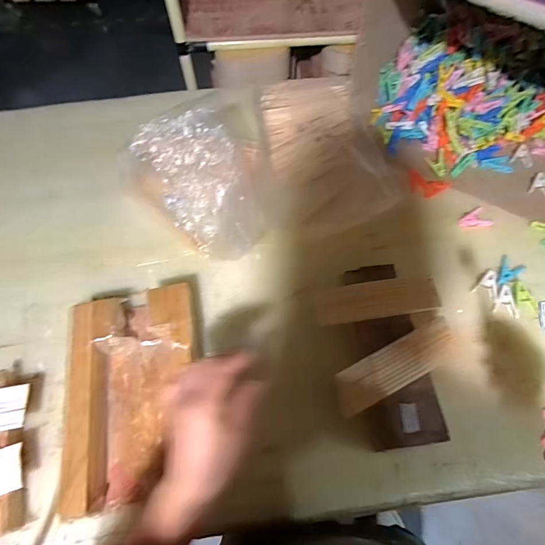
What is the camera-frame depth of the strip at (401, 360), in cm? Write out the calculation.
Edge pixels: (338, 398), (453, 333)
Real size parallel to the image plane ≈ 17.2 cm
Size in pixels = √((453 - 338)² + (398 - 333)²) = 132 px
Focal length ≈ 370 px
Distance = focal length × real size / size in pixels = 370 × 17.2 / 132 = 48.2 cm
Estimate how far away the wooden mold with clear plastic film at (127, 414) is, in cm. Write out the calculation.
Edge pixels: (127, 297), (113, 507)
Real size parallel to the image plane ≈ 29.1 cm
Size in pixels = √((127 - 113)² + (507 - 297)²) = 210 px
Distance = focal length × real size / size in pixels = 370 × 29.1 / 210 = 51.3 cm
